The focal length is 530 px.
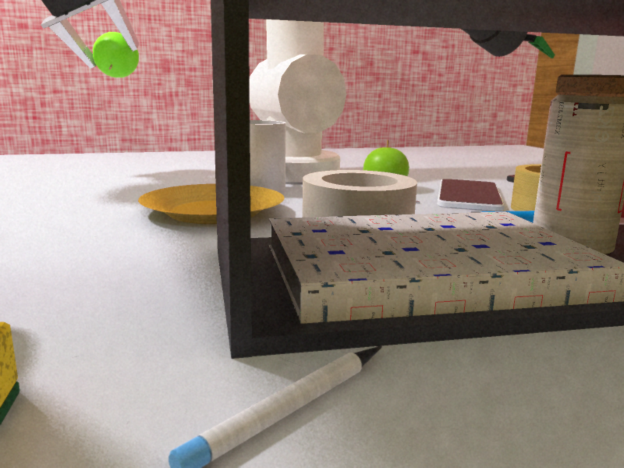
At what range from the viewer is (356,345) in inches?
11.56

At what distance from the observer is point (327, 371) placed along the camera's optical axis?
249 millimetres

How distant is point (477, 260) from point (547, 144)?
14.5cm

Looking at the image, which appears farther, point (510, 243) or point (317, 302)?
point (510, 243)

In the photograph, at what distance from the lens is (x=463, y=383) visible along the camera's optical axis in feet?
0.859

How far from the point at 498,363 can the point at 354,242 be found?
5.06 inches

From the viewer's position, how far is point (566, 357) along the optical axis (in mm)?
289

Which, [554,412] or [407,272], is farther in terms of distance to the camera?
[407,272]

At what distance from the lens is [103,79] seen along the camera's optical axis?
38.10 inches

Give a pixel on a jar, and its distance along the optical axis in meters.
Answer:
(583, 161), 0.395 meters

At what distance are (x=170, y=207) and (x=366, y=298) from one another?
0.339 m

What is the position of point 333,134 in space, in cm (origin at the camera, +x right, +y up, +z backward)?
(4.6, 21.4, -114.2)

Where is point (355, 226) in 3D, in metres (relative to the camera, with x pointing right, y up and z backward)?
(0.033, 0.006, -0.408)

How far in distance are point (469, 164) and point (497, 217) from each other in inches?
21.52

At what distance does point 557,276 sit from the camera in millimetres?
323

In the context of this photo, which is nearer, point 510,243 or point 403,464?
point 403,464

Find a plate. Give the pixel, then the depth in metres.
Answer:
(202, 202), 0.609 metres

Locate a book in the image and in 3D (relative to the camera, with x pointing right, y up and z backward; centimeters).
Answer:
(434, 265), at (7.5, -1.9, -32.5)

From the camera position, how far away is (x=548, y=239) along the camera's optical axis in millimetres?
386

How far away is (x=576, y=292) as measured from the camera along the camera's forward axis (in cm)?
32.9
